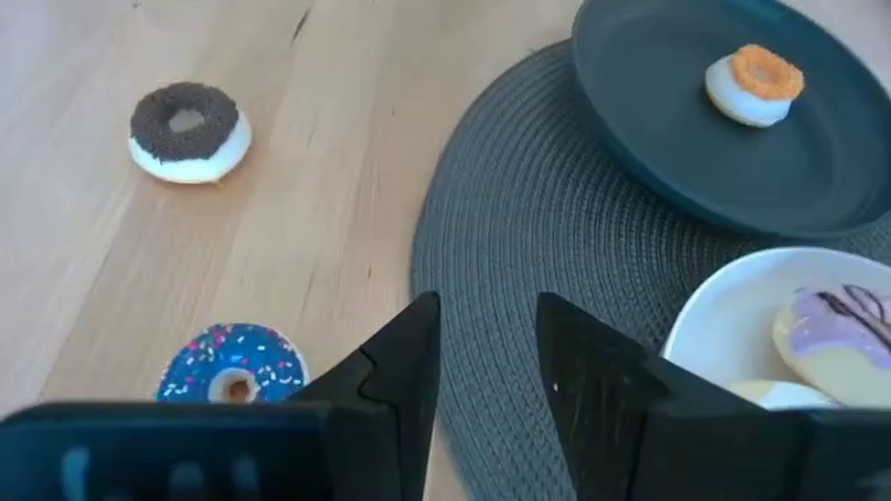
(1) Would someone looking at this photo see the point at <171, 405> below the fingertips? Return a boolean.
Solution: True.
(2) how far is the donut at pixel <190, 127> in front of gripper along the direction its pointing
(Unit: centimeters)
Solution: 10.5 cm in the pointing direction.
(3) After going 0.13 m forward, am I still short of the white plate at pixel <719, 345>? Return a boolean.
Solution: false
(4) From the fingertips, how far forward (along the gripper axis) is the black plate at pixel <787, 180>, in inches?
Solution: Approximately 5.8 in.
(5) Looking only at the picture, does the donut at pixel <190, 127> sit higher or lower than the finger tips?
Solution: The donut at pixel <190, 127> is higher in the picture.
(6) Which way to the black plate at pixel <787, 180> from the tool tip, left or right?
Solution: Right!
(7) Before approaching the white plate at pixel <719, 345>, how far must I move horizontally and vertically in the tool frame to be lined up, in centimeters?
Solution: Shift 10.7 cm right and 5.0 cm down.
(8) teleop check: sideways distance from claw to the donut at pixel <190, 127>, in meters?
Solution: 0.121 m left, more or less.
